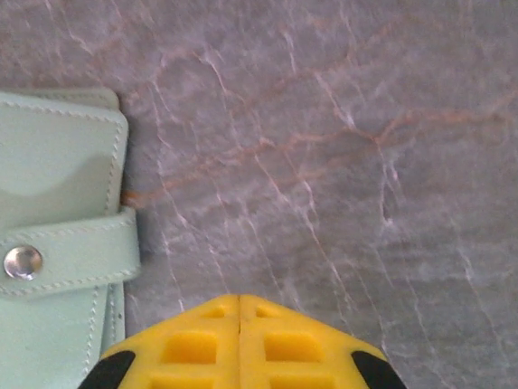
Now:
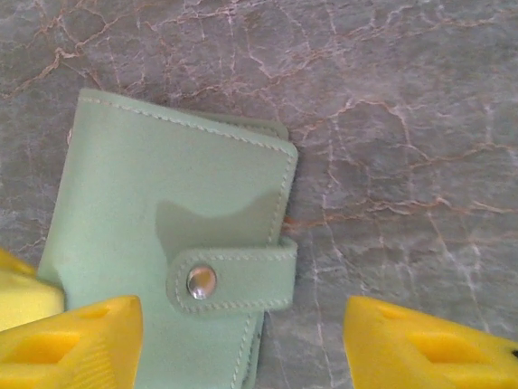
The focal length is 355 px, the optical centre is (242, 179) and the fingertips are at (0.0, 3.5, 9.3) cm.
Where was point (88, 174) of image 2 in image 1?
out of view
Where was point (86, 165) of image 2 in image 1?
out of view
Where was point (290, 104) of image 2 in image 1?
[113, 75]
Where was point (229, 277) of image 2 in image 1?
[55, 254]
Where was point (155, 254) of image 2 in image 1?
out of view
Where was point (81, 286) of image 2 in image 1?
out of view
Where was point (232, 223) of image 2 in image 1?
[56, 199]
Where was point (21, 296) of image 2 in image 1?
out of view
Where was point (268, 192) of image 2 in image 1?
[95, 163]
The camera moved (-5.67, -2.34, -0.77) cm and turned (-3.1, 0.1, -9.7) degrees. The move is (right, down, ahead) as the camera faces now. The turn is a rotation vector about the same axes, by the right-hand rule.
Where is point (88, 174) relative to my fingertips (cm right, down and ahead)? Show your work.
Same point in image 1: out of view, so can't triangulate
Estimated depth ≈ 10.7 cm
Right of the camera = (x − centre x) × depth / focal length = (88 − 242) × 10.7 / 355 = -4.6 cm
Down from the camera = (y − centre y) × depth / focal length = (174 − 179) × 10.7 / 355 = -0.2 cm
From the fingertips = (right, down, depth) − fingertips = (-4.6, -0.2, 10.7) − (0.0, 3.5, 9.3) = (-4.6, -3.7, 1.4) cm
Would the fingertips close on that exact spot? no
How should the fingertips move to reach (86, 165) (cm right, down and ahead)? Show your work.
Same point in image 1: out of view, so can't triangulate
Estimated depth ≈ 10.7 cm
Right of the camera = (x − centre x) × depth / focal length = (86 − 242) × 10.7 / 355 = -4.7 cm
Down from the camera = (y − centre y) × depth / focal length = (165 − 179) × 10.7 / 355 = -0.4 cm
From the fingertips = (right, down, depth) − fingertips = (-4.7, -0.4, 10.7) − (0.0, 3.5, 9.3) = (-4.7, -3.9, 1.4) cm
Would the fingertips close on that exact spot? no
